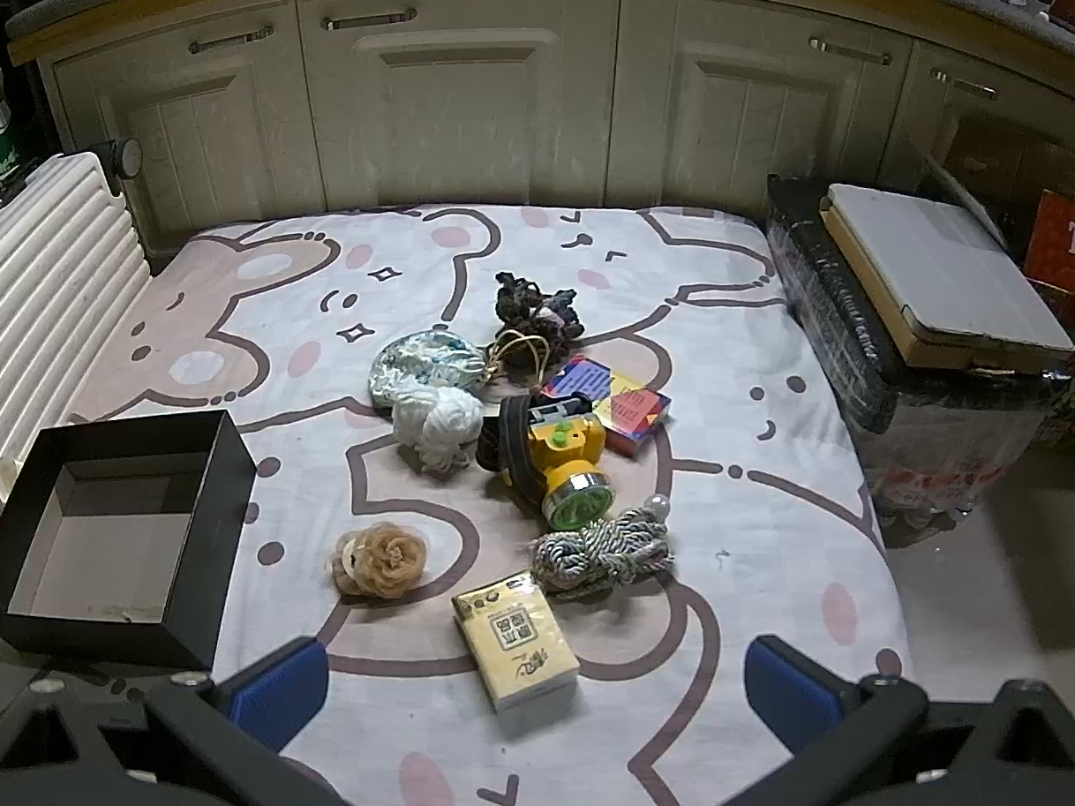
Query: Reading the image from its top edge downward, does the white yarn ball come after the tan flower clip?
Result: no
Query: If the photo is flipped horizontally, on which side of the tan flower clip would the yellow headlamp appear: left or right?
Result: left
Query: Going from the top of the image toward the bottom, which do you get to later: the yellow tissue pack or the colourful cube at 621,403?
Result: the yellow tissue pack
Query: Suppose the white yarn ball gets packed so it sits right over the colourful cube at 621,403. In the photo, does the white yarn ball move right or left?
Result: right
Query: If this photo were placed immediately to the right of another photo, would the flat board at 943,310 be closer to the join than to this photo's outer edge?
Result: no
